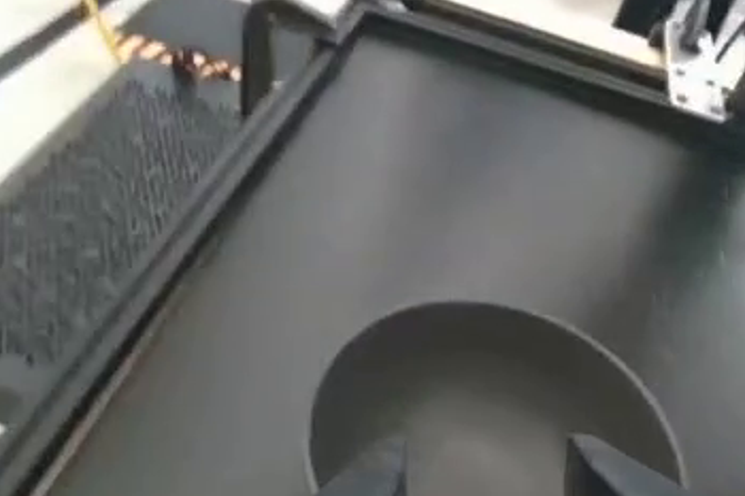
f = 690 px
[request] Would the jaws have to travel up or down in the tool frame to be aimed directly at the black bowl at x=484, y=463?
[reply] Down
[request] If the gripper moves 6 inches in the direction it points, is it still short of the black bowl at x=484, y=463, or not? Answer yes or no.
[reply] Yes
